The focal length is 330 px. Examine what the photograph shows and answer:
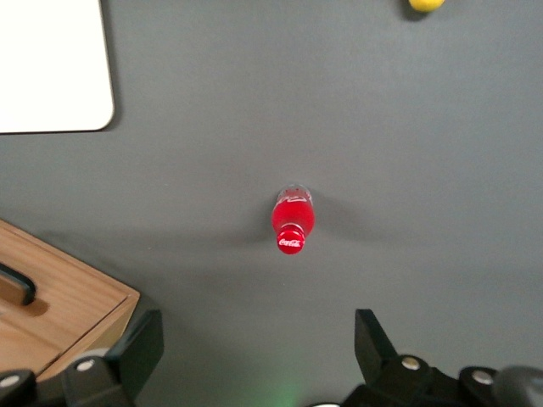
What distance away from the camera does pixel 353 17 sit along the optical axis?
17.31 inches

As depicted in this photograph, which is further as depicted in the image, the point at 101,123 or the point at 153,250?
the point at 153,250

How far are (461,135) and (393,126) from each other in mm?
99

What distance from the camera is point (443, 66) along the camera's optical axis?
446mm

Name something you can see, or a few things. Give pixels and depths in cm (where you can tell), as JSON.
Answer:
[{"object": "wooden two-drawer cabinet", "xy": [52, 296], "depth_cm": 45.1}, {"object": "coke bottle", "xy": [293, 220], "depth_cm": 34.7}, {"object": "cream-white tray", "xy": [50, 66], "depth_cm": 47.8}, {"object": "yellow lemon", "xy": [427, 4]}]

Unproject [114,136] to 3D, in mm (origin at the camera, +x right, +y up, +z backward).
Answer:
(-245, 104, -497)

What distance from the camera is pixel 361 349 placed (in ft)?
0.418

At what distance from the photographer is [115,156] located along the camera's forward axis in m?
0.503

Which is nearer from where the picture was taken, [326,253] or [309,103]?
[309,103]

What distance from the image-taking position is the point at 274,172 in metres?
0.494

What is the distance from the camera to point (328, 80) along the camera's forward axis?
46.0 centimetres

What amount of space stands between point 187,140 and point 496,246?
498mm

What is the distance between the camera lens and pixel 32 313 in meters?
0.415

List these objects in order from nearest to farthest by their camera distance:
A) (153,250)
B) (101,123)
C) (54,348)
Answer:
(54,348) < (101,123) < (153,250)

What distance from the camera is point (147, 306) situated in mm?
558

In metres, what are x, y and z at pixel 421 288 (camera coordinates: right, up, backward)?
(0.234, -0.136, -0.521)

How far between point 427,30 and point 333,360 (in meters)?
0.530

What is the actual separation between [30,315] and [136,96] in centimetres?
32.6
